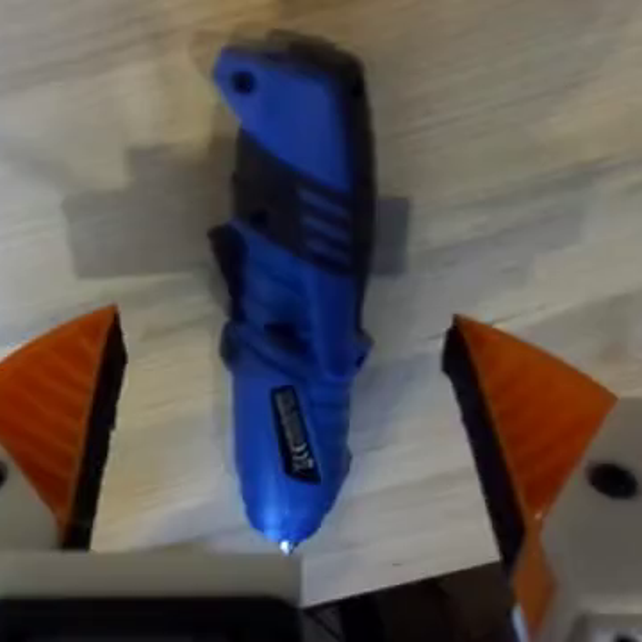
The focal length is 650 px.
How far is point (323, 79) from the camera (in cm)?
18.1
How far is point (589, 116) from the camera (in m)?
0.233
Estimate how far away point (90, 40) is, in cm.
20.1
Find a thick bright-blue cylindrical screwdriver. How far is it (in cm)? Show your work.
Position in the image: (293, 321)
Edges: (227, 290), (365, 293)
Size in the image = √((365 - 227)² + (293 - 290)²) = 138 px
Physical size ≈ 4.7 cm
Distance = focal length × physical size / size in the image = 650 × 4.7 / 138 = 22.1 cm
